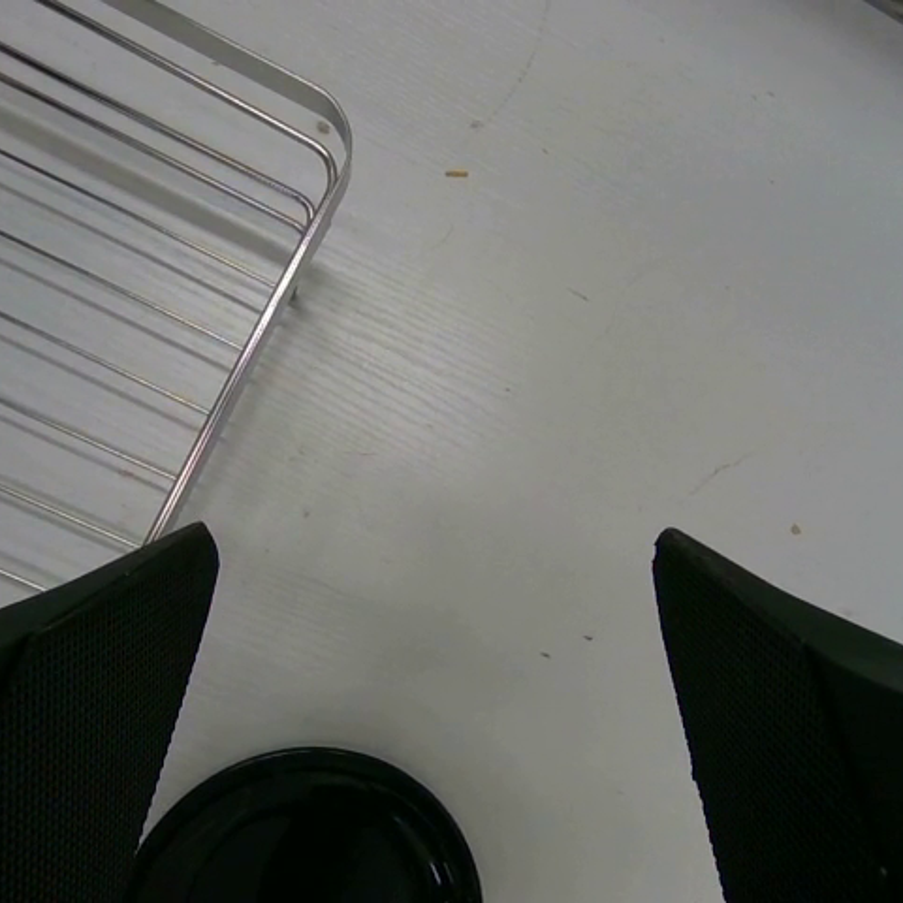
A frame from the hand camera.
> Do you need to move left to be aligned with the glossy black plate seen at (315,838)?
Yes.
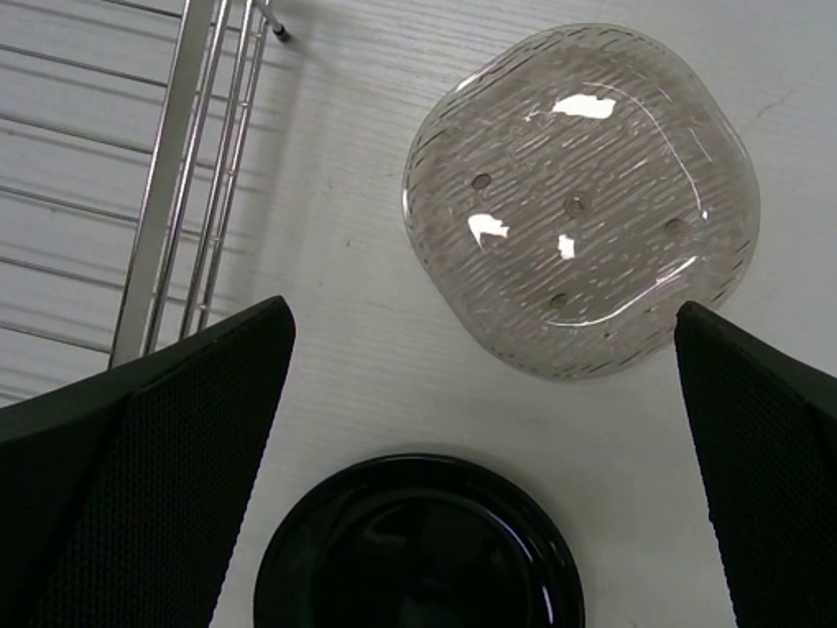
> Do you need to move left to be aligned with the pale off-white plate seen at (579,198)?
No.
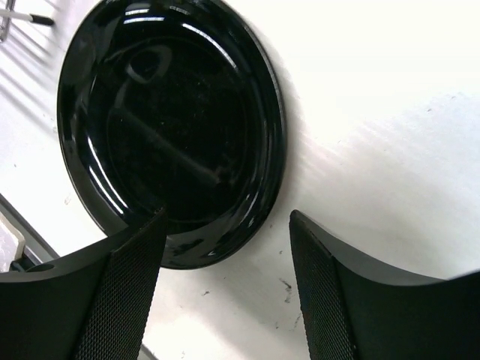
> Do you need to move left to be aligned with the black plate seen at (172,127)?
Yes.
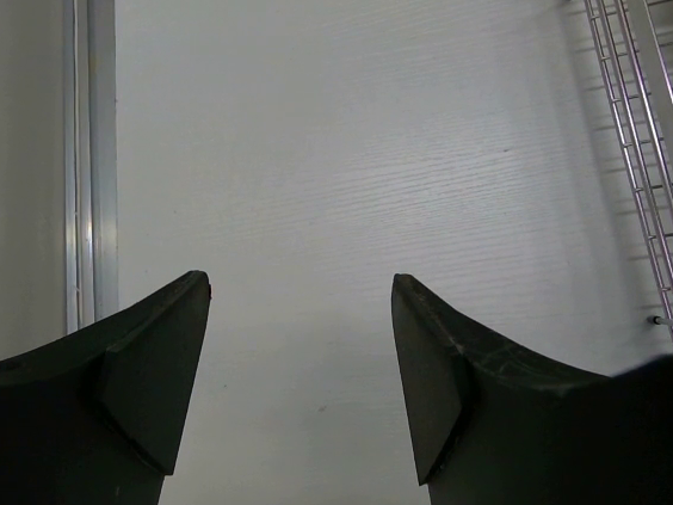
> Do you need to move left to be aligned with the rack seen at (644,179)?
No.
